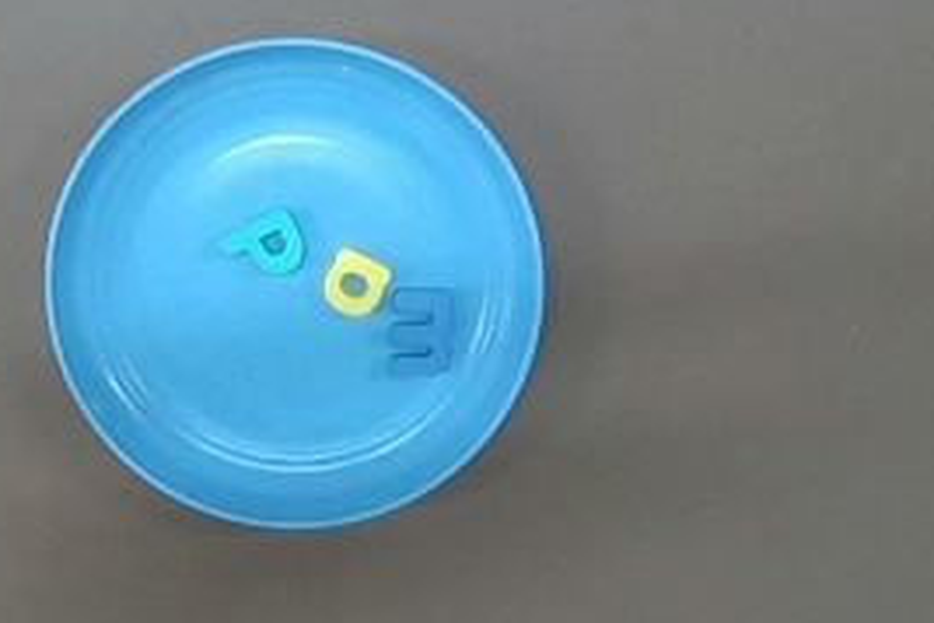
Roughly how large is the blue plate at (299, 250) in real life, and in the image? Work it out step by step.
True size ≈ 19.6 cm
Opposite edges: (47, 283), (540, 283)
Size in pixels = 540 - 47 = 493 px
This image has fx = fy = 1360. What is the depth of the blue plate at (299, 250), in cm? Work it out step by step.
Depth = focal length × true size / size in pixels = 1360 × 19.6 / 493 = 54.1 cm
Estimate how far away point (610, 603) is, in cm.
58.0
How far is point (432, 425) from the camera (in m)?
0.555
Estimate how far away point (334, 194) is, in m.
0.549
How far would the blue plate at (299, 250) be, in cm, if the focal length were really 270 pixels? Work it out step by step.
Depth = focal length × true size / size in pixels = 270 × 19.6 / 493 = 10.7 cm
